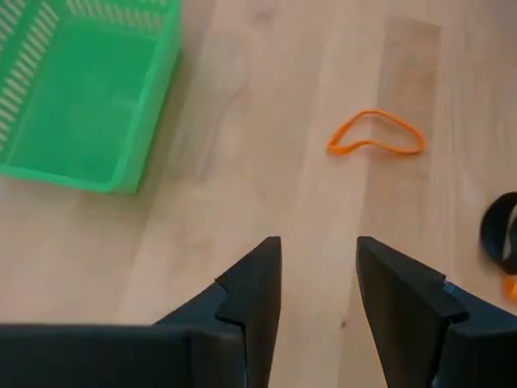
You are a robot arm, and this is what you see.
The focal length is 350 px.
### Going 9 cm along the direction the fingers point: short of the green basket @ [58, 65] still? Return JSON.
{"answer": true}

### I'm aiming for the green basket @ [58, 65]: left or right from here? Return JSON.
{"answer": "left"}

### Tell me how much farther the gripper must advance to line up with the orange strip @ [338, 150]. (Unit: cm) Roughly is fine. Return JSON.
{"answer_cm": 16}

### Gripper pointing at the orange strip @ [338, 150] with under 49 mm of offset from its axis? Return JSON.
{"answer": true}

